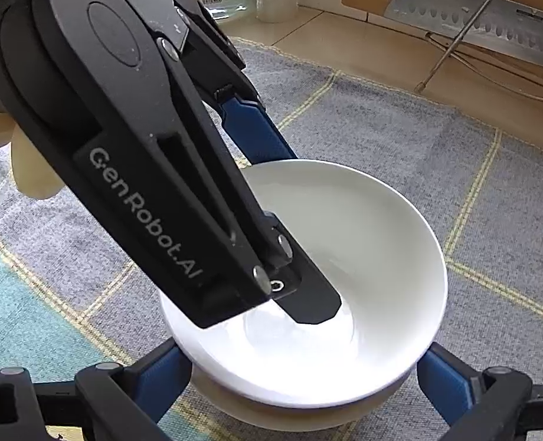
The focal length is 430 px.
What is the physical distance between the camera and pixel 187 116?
3.93 inches

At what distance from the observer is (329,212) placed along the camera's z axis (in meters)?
0.175

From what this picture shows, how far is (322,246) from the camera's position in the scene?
176 millimetres

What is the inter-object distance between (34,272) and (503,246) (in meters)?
0.304

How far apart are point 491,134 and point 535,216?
0.299 ft

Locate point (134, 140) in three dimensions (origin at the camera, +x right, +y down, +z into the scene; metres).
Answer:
(-0.023, -0.014, 0.071)

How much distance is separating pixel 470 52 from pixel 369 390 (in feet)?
1.310

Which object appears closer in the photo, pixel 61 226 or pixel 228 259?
pixel 228 259

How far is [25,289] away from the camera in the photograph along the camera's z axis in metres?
0.245

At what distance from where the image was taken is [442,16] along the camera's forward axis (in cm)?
32.8

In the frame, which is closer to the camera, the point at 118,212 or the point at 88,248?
the point at 118,212

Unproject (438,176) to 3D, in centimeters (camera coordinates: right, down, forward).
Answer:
(11.9, -3.3, 29.9)

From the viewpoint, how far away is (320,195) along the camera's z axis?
0.176 metres

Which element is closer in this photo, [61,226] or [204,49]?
[204,49]

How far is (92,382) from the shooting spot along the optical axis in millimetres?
84

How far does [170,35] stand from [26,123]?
5.8 cm

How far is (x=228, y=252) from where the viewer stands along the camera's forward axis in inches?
3.42

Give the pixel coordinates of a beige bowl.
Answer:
(297,414)
